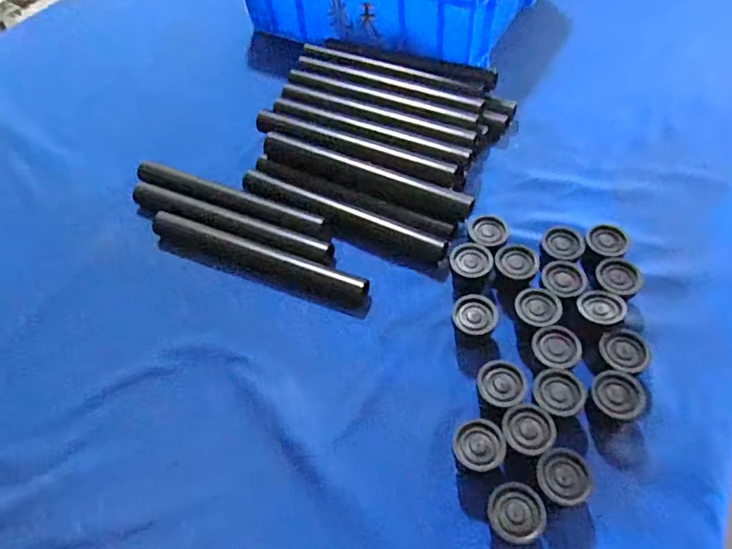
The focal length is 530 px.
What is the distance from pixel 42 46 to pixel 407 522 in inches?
31.47

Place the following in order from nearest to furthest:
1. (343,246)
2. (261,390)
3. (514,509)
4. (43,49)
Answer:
(514,509), (261,390), (343,246), (43,49)

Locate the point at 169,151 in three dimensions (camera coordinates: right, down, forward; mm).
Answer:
(-235, -147, 628)

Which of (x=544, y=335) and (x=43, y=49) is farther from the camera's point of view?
(x=43, y=49)

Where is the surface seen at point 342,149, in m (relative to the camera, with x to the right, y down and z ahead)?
(-0.023, -0.125, 0.525)

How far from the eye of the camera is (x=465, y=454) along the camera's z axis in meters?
0.358

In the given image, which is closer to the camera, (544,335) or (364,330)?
(544,335)

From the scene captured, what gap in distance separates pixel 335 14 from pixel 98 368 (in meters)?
0.477

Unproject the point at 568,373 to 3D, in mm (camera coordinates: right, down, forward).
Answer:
(146, 72, 379)

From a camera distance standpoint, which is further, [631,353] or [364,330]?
[364,330]

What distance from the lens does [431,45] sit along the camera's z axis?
0.590m

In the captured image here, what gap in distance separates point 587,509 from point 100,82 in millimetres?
758

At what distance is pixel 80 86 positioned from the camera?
71.1cm

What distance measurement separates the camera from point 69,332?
48.3 centimetres

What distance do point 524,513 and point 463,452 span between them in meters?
0.052

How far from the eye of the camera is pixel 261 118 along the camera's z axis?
0.550m

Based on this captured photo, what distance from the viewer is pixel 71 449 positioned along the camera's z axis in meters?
0.414

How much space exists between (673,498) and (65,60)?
0.866 meters

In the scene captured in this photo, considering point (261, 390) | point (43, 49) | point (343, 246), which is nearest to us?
point (261, 390)

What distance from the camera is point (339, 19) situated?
0.636 m

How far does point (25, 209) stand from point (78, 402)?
0.844 ft

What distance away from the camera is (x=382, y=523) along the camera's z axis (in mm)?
370

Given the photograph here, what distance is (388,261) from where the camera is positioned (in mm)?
479
